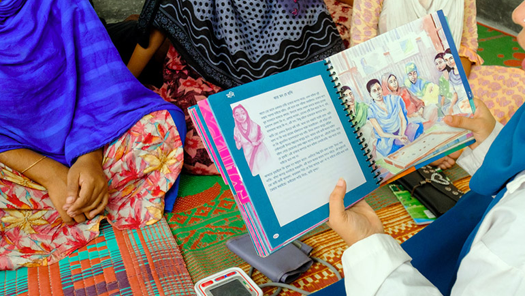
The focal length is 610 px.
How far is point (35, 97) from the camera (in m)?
1.309
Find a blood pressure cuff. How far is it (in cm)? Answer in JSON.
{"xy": [276, 260], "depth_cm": 114.1}
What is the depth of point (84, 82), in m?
1.366
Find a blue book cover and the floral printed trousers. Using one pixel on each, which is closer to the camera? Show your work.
Blue book cover: pixel (336, 127), depth ≈ 91.8 cm
Floral printed trousers: pixel (18, 209), depth ≈ 122.1 cm
Comparison: 91.8 < 122.1
Closer to the camera: blue book cover
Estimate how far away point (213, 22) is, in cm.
160.2
